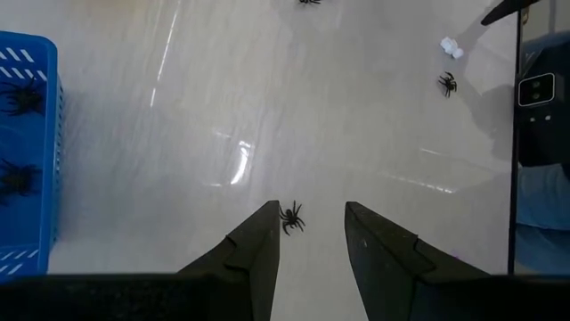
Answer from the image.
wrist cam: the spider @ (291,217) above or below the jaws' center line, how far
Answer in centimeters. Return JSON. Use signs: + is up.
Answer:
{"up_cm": -10}
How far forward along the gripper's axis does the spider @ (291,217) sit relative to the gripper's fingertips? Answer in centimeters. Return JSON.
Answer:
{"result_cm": 16}
